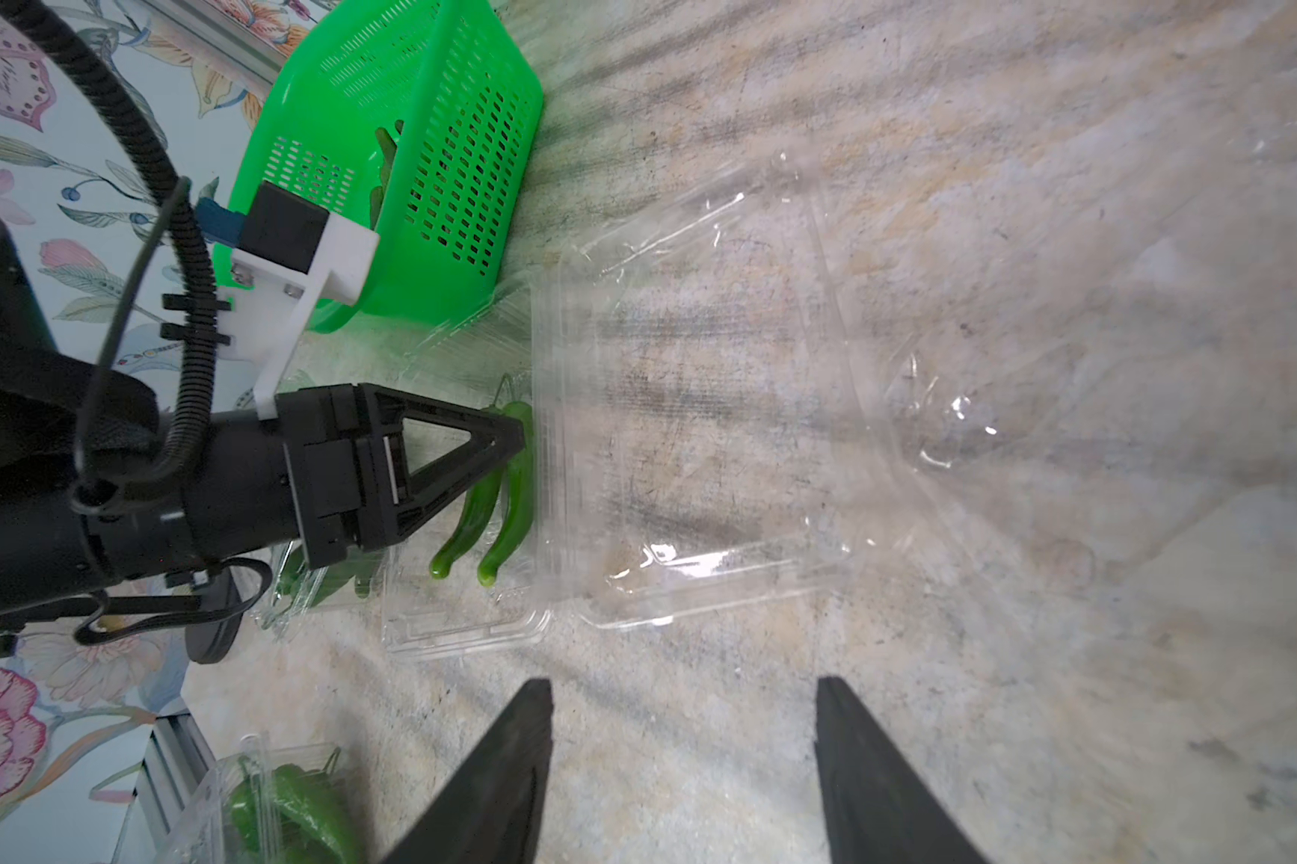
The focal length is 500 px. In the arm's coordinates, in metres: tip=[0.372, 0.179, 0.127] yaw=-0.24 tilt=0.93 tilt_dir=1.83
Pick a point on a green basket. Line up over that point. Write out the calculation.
Green basket: pixel (436, 263)
Spot straight below the gripper: (854, 663)
Error right in the picture ≈ -0.224 m
Error up in the picture ≈ 0.212 m
Picture right, in the arm's axes = (cos(yaw), sin(yaw)) = (cos(-0.24), sin(-0.24)) = (0.971, -0.238)
Picture up, in the arm's axes = (-sin(yaw), cos(yaw)) = (0.238, 0.971)
Move = error right * picture right + error up * picture up = -0.224 * (0.971, -0.238) + 0.212 * (0.238, 0.971) = (-0.167, 0.259) m
Target = tip + move = (0.372, 0.179) + (-0.167, 0.259) = (0.205, 0.438) m
Length of the move = sqrt((-0.167)^2 + 0.259^2) = 0.308 m
Lined up to begin with (within 0.02 m)? 0.308 >= 0.02, so no
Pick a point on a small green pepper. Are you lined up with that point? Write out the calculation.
Small green pepper: pixel (511, 537)
Spot straight below the gripper: (854, 663)
Error right in the picture ≈ -0.186 m
Error up in the picture ≈ 0.054 m
Picture right, in the arm's axes = (cos(yaw), sin(yaw)) = (cos(-0.24), sin(-0.24)) = (0.971, -0.238)
Picture up, in the arm's axes = (-sin(yaw), cos(yaw)) = (0.238, 0.971)
Move = error right * picture right + error up * picture up = -0.186 * (0.971, -0.238) + 0.054 * (0.238, 0.971) = (-0.168, 0.097) m
Target = tip + move = (0.372, 0.179) + (-0.168, 0.097) = (0.204, 0.276) m
Length of the move = sqrt((-0.168)^2 + 0.097^2) = 0.194 m
Lined up (within 0.02 m)? 0.194 >= 0.02, so no
